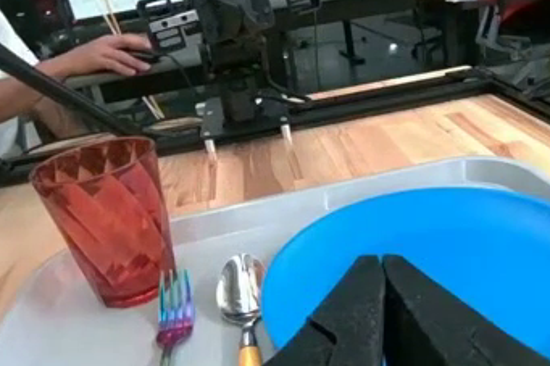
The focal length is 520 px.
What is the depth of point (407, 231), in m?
0.435
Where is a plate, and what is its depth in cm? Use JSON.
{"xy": [531, 265], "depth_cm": 37.2}
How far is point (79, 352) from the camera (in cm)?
36.2
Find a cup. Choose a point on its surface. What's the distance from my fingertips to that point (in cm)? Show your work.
Where the fingertips would meet: pixel (387, 273), depth ≈ 10.9 cm
Cup: pixel (94, 183), depth ≈ 34.4 cm
Ahead = object depth - fingertip depth = 34.4 - 10.9 = 23.5 cm
Right of the fingertips ≈ -17.1 cm
Down from the fingertips ≈ -2.0 cm
Straight-line distance = √(ahead² + right² + down²) = √(23.5² + (-17.1)² + (-2.0)²) = 29.1 cm
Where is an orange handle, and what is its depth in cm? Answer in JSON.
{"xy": [249, 352], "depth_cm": 32.8}
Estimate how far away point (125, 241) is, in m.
0.369
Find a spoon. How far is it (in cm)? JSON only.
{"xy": [237, 295], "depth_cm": 37.0}
